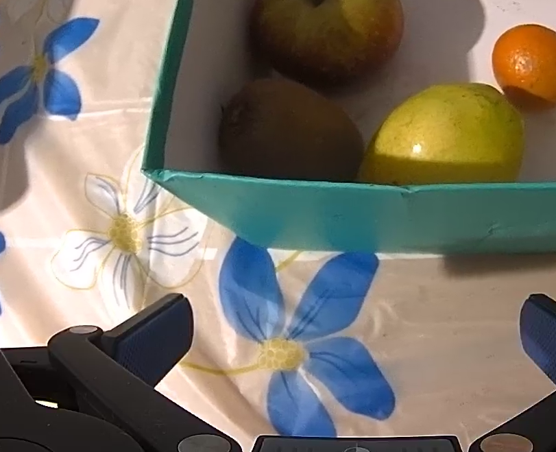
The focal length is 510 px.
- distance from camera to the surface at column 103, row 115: 29.1 cm
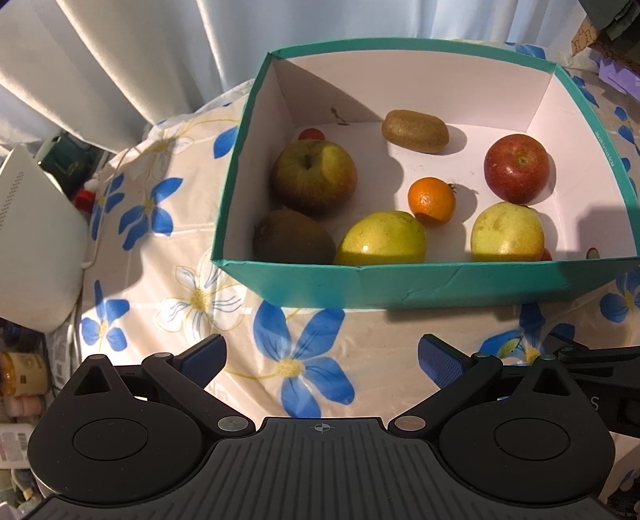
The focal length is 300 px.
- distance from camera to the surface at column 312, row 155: 22.4 cm
